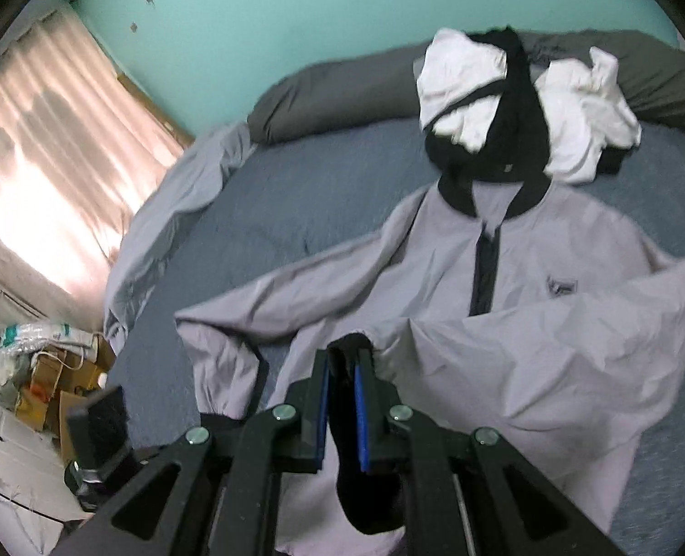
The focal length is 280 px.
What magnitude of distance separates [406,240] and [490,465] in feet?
1.233

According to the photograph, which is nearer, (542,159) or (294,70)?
(542,159)

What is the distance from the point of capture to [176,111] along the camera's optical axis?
1.356m

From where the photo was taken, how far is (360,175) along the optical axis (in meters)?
0.617

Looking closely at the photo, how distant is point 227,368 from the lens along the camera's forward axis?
0.384 meters

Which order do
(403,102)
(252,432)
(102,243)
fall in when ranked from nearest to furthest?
(252,432)
(403,102)
(102,243)

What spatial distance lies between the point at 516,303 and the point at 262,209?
0.677 metres

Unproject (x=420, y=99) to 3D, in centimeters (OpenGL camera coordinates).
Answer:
(19.4, 44.6, -57.8)

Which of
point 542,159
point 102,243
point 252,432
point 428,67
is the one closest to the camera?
point 252,432

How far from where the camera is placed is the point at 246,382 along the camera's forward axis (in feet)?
1.247

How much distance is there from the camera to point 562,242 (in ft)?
0.944

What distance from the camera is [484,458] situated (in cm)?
5.4

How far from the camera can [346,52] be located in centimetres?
83.6

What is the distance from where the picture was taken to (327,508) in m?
0.237

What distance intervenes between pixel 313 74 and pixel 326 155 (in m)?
0.383

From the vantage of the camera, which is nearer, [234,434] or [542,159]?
[234,434]

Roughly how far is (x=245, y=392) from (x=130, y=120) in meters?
1.835

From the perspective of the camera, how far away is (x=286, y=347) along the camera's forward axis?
419 millimetres

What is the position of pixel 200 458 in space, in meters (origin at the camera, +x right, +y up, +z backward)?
(-0.037, -0.046, -0.055)

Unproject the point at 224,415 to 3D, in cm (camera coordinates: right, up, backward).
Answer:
(-18.2, -20.9, -36.6)

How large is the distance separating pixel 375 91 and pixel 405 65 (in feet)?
0.391

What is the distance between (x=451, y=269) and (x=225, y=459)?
1.140ft

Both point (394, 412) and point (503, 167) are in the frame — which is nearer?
point (394, 412)
